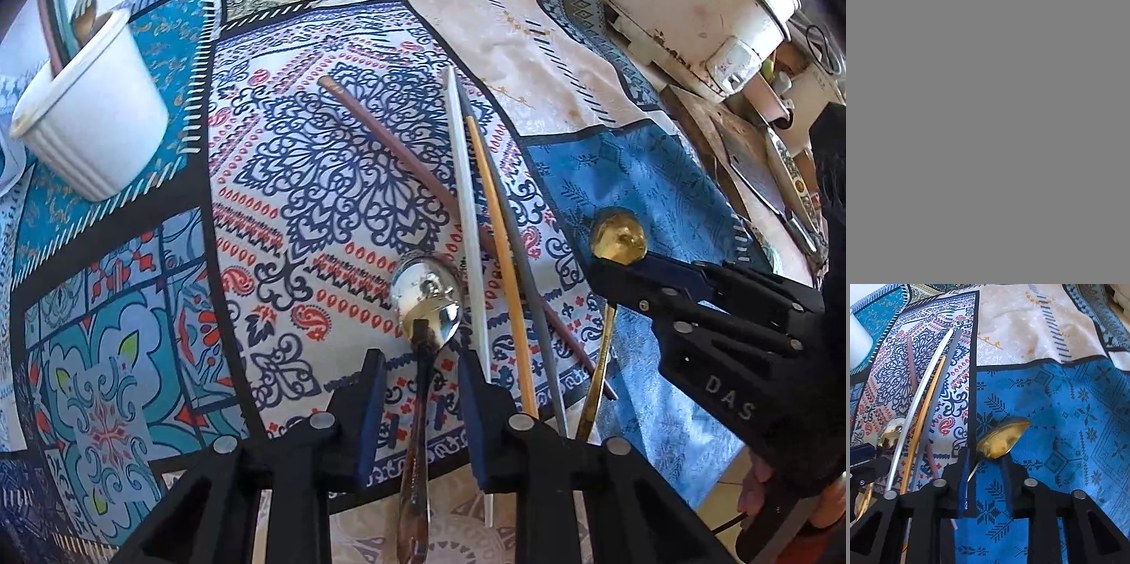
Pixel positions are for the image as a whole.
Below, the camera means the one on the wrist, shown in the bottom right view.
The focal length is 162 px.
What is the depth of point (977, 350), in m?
0.17
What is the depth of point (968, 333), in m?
0.18
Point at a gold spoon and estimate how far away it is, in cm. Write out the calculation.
Position in the image: (1002, 439)
Edge pixels: (993, 428), (1012, 447)
Size in pixels = sqrt((1012 - 993)**2 + (447 - 428)**2) = 27 px
Actual size ~ 2.0 cm
Distance = focal length * actual size / size in pixels = 162 * 2.0 / 27 = 12.0 cm
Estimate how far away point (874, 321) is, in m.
0.29
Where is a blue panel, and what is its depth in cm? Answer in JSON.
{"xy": [1078, 423], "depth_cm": 11.9}
